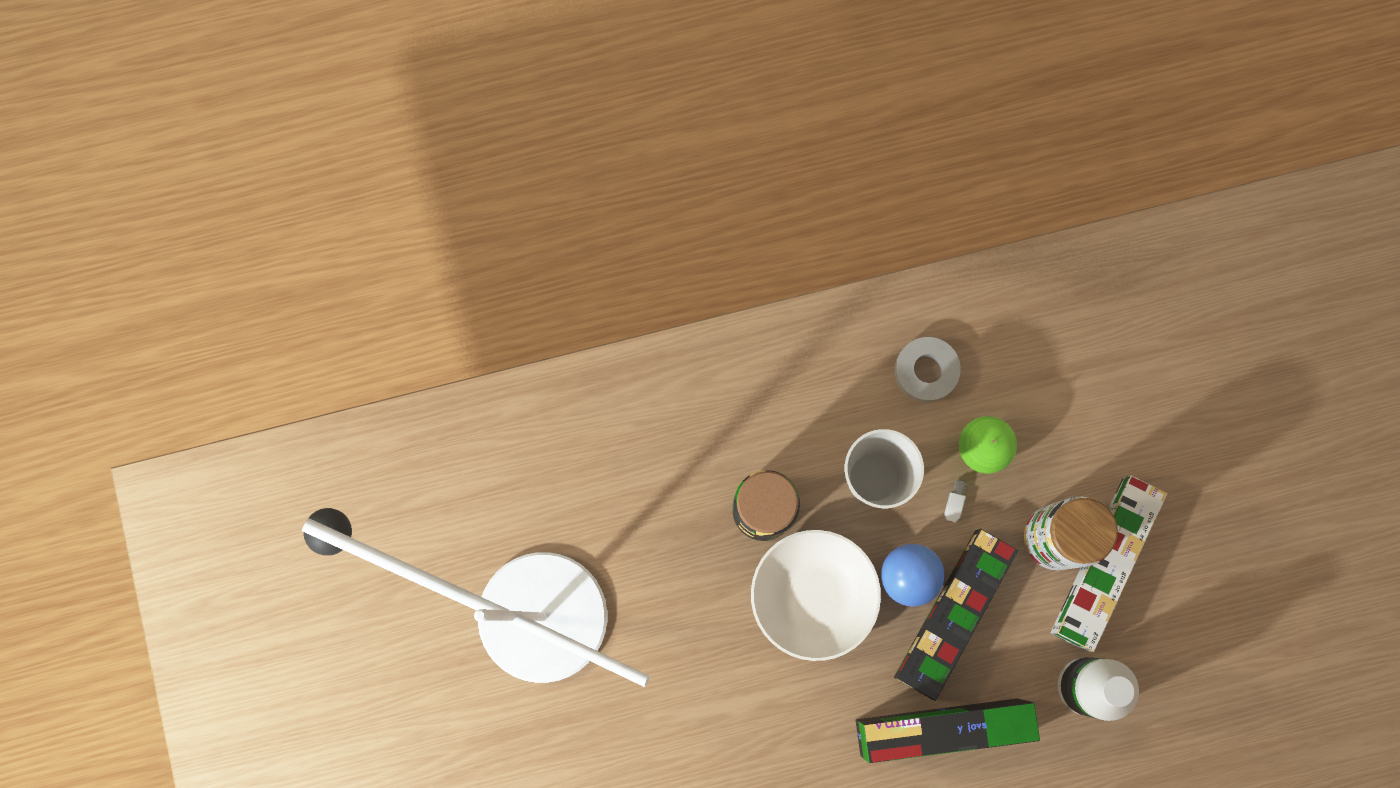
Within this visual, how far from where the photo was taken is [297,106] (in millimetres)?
2549

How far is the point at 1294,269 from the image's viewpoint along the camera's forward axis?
177.9 centimetres

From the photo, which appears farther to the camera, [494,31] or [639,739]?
[494,31]

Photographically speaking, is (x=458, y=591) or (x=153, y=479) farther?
(x=153, y=479)

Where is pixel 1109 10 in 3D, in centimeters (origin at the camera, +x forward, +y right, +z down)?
(257.0, 66.2, -62.0)

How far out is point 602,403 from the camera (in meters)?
1.759

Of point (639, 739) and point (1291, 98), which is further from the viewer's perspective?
point (1291, 98)

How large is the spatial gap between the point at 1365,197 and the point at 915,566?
0.671 metres

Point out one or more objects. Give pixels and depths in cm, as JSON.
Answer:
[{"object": "box", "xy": [956, 614], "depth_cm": 169.0}]

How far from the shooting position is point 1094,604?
1689 millimetres

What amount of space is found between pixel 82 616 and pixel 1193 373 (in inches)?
66.00

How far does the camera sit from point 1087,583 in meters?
1.692

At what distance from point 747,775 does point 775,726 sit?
0.060 meters

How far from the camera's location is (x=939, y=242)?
251.6 centimetres

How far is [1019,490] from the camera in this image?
1744mm

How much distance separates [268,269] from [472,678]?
1.037 metres

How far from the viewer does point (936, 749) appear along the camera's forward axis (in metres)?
1.618

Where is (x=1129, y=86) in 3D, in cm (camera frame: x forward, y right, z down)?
(255.2, 68.9, -49.3)
